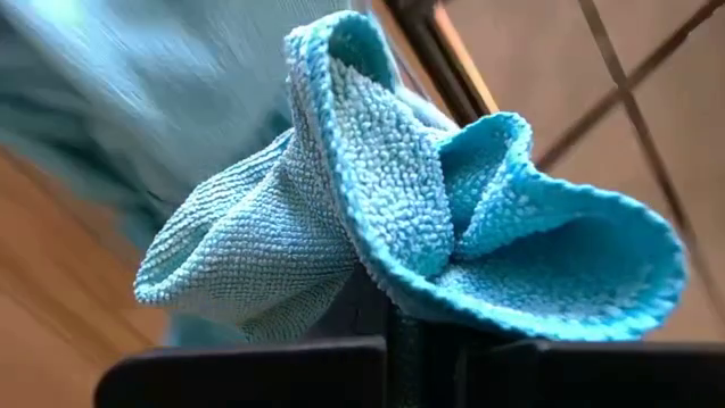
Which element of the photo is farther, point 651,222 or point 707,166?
point 707,166

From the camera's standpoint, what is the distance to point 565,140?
4.951ft

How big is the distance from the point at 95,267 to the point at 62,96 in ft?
0.337

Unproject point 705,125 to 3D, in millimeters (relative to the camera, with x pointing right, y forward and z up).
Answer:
(1762, 1857, 404)

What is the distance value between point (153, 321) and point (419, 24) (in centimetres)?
27.6

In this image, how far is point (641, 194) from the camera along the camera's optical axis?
67.48 inches

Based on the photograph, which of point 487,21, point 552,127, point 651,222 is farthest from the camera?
point 552,127

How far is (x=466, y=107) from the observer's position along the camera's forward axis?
0.296 m

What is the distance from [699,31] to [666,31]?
0.820ft

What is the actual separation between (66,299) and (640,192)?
210.7 cm

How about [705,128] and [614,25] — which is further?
[705,128]

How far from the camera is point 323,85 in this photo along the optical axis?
0.080 metres

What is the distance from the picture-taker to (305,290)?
10.5 centimetres

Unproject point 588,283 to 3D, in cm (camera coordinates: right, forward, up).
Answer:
(4.5, 7.3, -1.6)

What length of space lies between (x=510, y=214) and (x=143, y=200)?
21.9cm

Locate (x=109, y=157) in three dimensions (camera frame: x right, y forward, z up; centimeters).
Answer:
(-14.6, 21.5, 2.7)

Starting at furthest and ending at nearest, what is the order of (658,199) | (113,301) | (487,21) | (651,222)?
(658,199)
(487,21)
(113,301)
(651,222)

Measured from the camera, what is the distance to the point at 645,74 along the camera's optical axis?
167.4 centimetres

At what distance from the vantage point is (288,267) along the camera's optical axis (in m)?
0.100

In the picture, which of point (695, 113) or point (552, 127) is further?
point (695, 113)

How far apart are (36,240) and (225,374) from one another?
10.13 inches

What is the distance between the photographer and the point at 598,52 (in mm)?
1552

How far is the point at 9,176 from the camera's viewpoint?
8.41 inches
